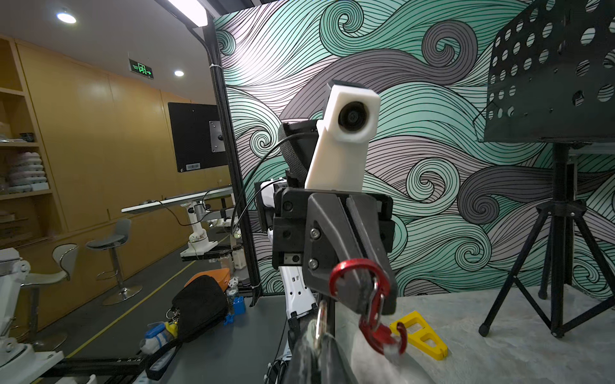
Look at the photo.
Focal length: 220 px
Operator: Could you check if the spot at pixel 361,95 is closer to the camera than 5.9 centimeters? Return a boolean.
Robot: False
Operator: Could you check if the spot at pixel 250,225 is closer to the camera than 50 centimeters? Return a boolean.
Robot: False
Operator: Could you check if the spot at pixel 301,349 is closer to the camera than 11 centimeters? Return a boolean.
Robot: True
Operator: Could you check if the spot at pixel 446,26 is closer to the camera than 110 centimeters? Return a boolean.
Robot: True
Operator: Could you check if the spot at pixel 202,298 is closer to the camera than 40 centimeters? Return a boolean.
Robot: False
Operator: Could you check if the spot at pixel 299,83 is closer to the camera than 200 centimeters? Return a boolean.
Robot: True
